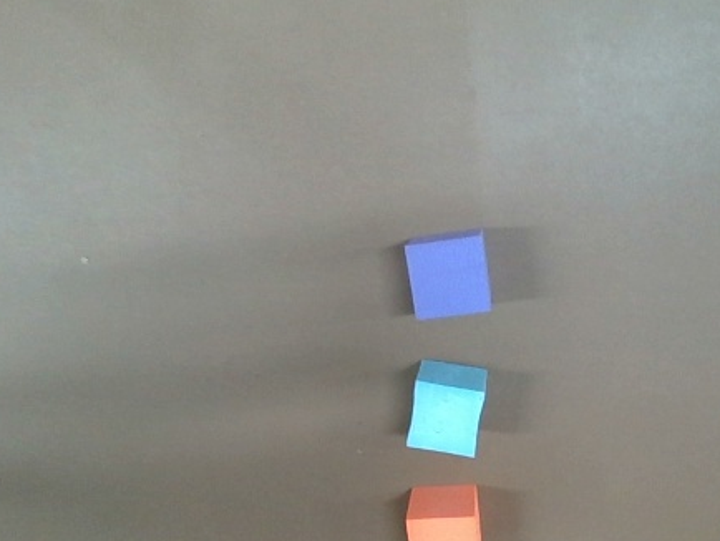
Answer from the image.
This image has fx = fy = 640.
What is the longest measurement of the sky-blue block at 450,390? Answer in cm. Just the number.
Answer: 7.9
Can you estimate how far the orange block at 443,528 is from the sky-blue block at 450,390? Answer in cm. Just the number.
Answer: 13.0
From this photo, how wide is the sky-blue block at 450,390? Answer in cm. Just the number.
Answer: 5.6
